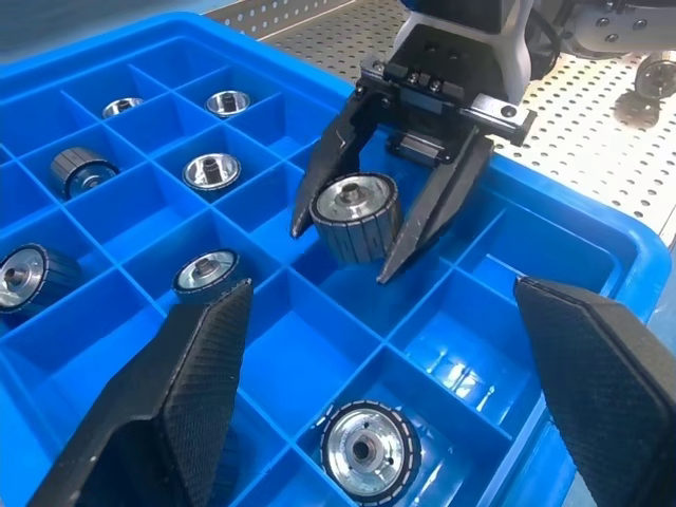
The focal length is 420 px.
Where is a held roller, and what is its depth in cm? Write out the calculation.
Location: (353, 214)
Endpoints: (350, 175), (362, 262)
Size in pixels = √((362 - 350)² + (262 - 175)²) = 88 px
Real size ≈ 3.6 cm
Depth = focal length · real size / size in pixels = 420 · 3.6 / 88 = 17.2 cm
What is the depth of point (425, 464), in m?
0.17
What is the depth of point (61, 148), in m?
0.25
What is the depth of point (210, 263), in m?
0.21
